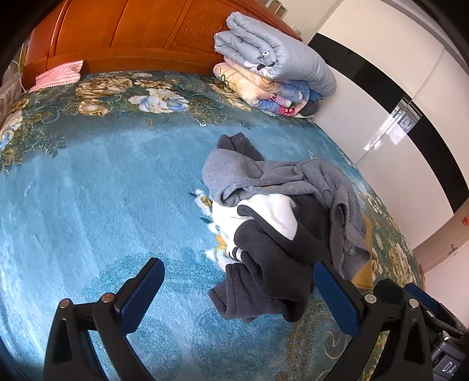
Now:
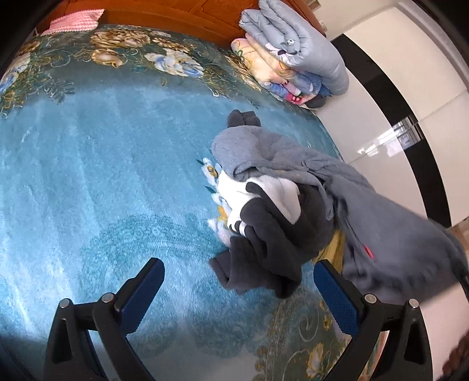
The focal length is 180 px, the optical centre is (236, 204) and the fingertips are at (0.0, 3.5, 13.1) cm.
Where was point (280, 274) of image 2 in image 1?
[279, 297]
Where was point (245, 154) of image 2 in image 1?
[229, 177]
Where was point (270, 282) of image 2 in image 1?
[273, 306]
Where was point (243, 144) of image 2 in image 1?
[226, 167]
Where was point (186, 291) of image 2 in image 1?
[188, 324]
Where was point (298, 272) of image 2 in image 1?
[303, 292]
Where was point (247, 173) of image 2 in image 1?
[237, 196]
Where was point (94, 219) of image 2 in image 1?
[93, 262]
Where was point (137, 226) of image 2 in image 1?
[133, 265]
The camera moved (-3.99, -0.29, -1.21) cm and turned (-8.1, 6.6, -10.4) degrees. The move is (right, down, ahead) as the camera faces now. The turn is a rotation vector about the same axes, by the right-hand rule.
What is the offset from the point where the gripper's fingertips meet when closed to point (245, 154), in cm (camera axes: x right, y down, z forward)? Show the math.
Same point in image 1: (229, 177)
Lens distortion: small
Without the rotation = (229, 177) rotated by (8.1, -6.6, 10.4) degrees = (215, 147)
Disparity in x = 215 - 245 = -30 px
Pixels from centre = 215 - 236 = -21 px
Depth = (focal length * move right - pixels from centre * move ahead) / disparity = (180 * (-3.99) - (-21) * (-1.21)) / (-30) = (-718.2 - 25.41) / (-30) = -743.61 / (-30) = 24.8 cm
Right of the camera ~ 1.2 cm
Down from the camera ~ -7.2 cm
Offset = (right, down, depth) - fingertips = (1.2, -7.2, 24.8) - (0.0, 3.5, 13.1) = (1.2, -10.7, 11.7) cm
Between the fingers? no
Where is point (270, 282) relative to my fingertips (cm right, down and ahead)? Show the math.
Same point in image 1: (273, 306)
Lens distortion: large, but it has little effect on this depth
Without the rotation = (273, 306) rotated by (8.1, -6.6, 10.4) degrees = (235, 277)
Disparity in x = 235 - 270 = -35 px
Pixels from centre = 235 - 236 = -1 px
Depth = (focal length * move right - pixels from centre * move ahead) / disparity = (180 * (-3.99) - (-1) * (-1.21)) / (-35) = (-718.2 - 1.21) / (-35) = -719.41 / (-35) = 20.6 cm
Right of the camera ~ 4.1 cm
Down from the camera ~ 9.6 cm
Offset = (right, down, depth) - fingertips = (4.1, 9.6, 20.6) - (0.0, 3.5, 13.1) = (4.1, 6.1, 7.5) cm
Between the fingers? no
